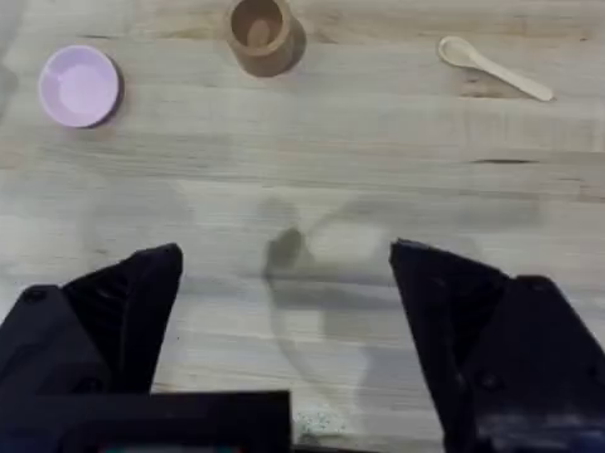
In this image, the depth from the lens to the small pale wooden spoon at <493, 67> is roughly 42.4 centimetres.
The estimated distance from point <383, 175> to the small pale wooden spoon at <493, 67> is 13.8 centimetres.
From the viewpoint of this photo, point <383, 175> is 43.3 centimetres away.
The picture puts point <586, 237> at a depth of 42.8 centimetres.
